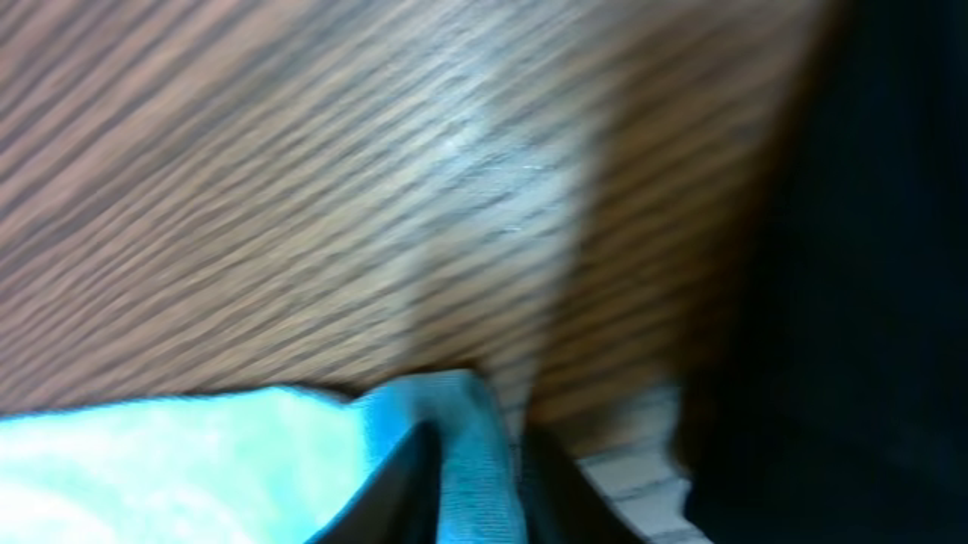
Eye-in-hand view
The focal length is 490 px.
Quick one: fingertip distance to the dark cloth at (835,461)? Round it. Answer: About 6cm
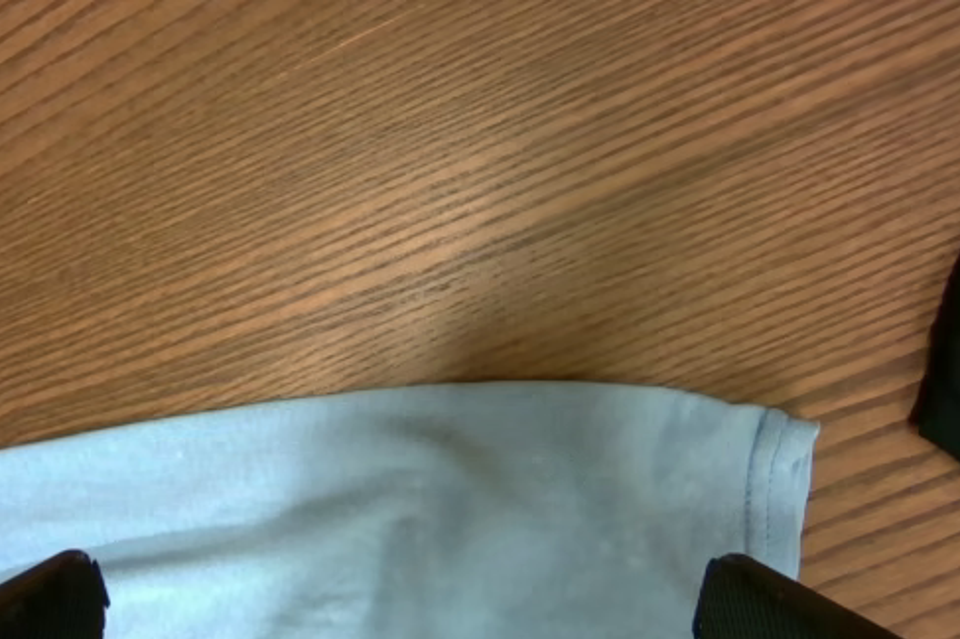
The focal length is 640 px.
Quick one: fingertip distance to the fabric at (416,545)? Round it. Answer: About 14cm
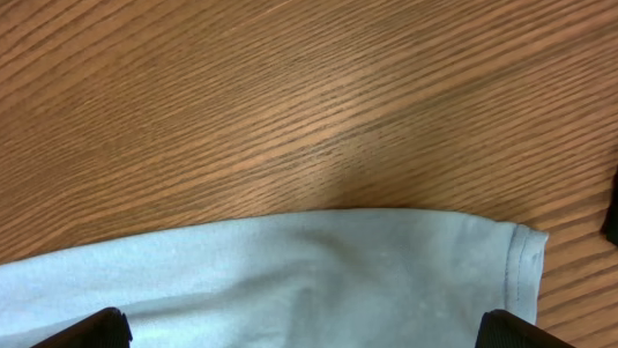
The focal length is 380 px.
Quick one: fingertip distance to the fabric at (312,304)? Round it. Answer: About 14cm
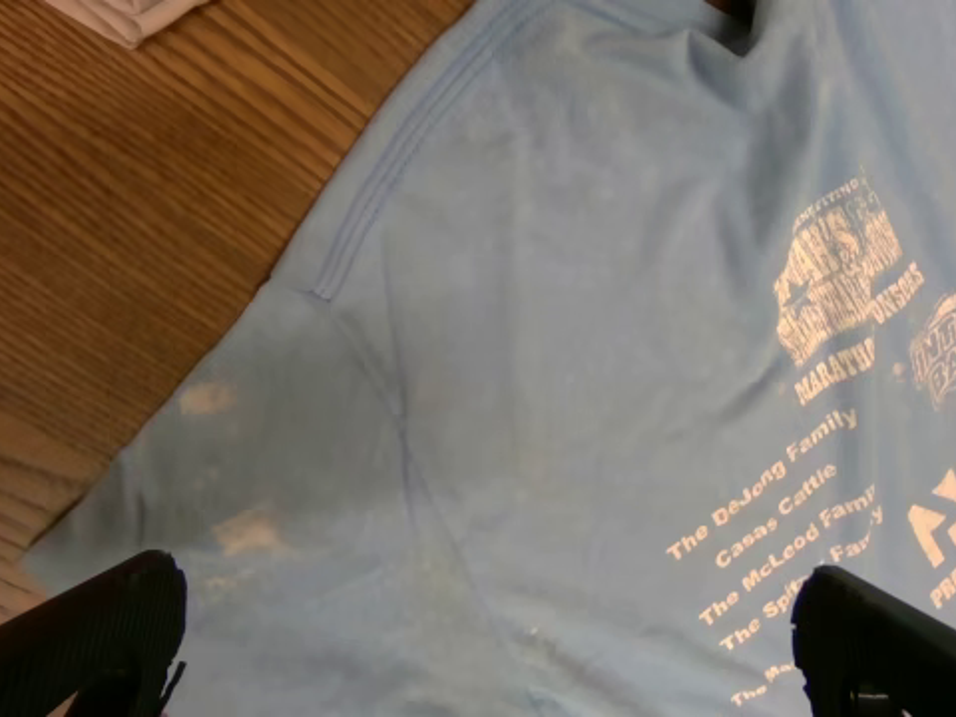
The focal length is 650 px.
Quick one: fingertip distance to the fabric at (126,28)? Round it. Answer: About 21cm
